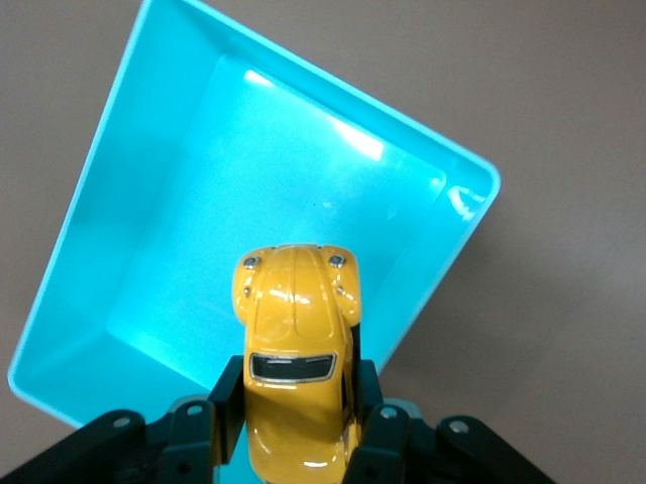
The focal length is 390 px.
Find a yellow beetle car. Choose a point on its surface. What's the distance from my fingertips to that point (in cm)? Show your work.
Where the fingertips would meet: at (301, 394), depth ~ 16.4 cm
Yellow beetle car: at (297, 299), depth ~ 13.8 cm
Ahead = object depth - fingertip depth = 13.8 - 16.4 = -2.6 cm
Right of the fingertips ~ 0.0 cm
Down from the fingertips ~ -4.3 cm
Straight-line distance = sqrt(ahead**2 + right**2 + down**2) = sqrt((-2.6)**2 + 0.0**2 + (-4.3)**2) = 5.0 cm
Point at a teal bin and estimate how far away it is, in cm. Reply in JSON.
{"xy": [232, 148], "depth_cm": 34.7}
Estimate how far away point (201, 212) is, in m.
0.363
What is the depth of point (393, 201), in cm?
34.1
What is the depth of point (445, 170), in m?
0.323
